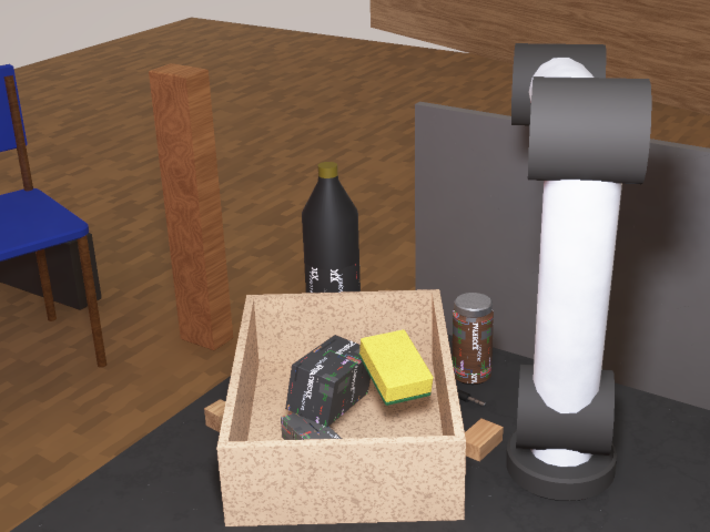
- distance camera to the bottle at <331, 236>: 1.6 m
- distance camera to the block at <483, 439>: 1.4 m
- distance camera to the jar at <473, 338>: 1.5 m
